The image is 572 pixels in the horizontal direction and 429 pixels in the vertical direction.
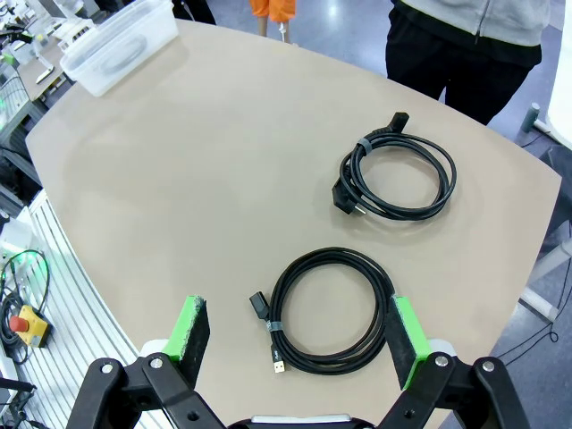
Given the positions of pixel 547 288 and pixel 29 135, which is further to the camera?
pixel 547 288

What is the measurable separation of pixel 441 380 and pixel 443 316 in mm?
296

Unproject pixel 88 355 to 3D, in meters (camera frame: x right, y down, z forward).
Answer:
(-0.430, 0.287, 0.566)

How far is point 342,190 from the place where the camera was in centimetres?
41.6

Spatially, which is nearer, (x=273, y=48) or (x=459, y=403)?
(x=459, y=403)

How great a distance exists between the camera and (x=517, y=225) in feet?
1.203

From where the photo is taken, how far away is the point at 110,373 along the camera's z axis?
9.0 centimetres

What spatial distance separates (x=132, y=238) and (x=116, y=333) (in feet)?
0.802

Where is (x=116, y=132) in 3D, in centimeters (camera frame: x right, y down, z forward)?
(-36.9, -19.6, 61.8)

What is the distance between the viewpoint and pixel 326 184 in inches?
17.85

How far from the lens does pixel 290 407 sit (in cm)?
33.5

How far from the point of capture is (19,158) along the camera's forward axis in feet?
4.543

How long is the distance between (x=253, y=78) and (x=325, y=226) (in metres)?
0.353

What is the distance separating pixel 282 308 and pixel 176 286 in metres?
0.157

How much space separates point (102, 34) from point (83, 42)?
0.062 metres

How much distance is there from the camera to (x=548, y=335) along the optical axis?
96.0cm

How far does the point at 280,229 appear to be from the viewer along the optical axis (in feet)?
1.435

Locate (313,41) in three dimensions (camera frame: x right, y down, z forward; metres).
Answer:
(0.188, -1.275, 2.027)

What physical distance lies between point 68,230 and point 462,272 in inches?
26.29

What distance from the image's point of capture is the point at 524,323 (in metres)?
1.016

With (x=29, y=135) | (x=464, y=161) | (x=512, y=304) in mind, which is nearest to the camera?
(x=512, y=304)

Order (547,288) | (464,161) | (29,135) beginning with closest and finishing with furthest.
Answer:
(464,161) < (29,135) < (547,288)

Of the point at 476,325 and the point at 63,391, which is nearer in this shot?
the point at 476,325
